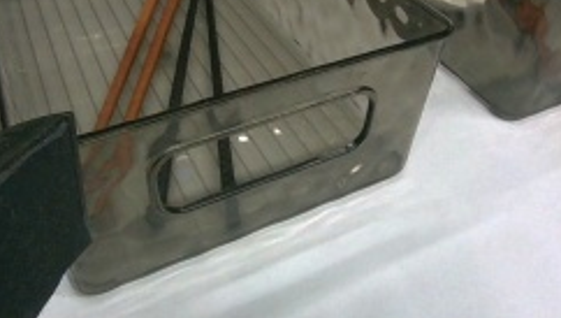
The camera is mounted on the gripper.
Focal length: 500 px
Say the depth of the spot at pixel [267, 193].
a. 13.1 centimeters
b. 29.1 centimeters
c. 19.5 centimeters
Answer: c. 19.5 centimeters
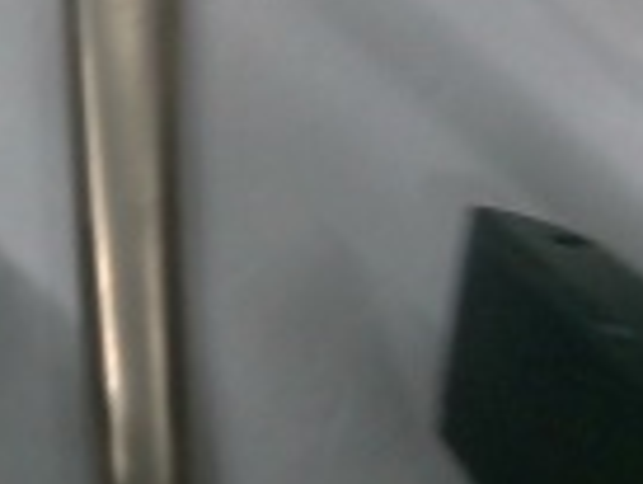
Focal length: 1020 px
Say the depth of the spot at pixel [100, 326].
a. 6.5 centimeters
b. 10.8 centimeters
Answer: b. 10.8 centimeters
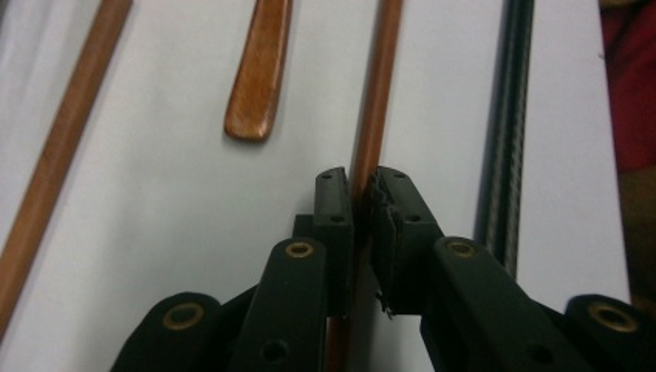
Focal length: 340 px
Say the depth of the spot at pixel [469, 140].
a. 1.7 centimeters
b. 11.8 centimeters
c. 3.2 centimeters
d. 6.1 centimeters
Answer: b. 11.8 centimeters
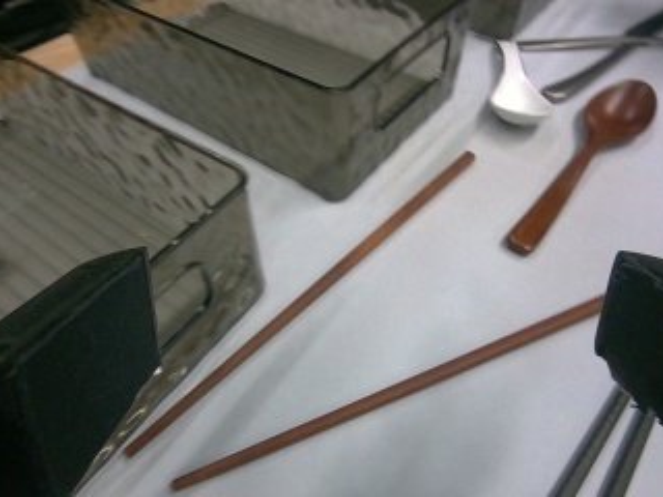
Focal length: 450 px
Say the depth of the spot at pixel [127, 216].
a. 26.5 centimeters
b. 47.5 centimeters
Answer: a. 26.5 centimeters
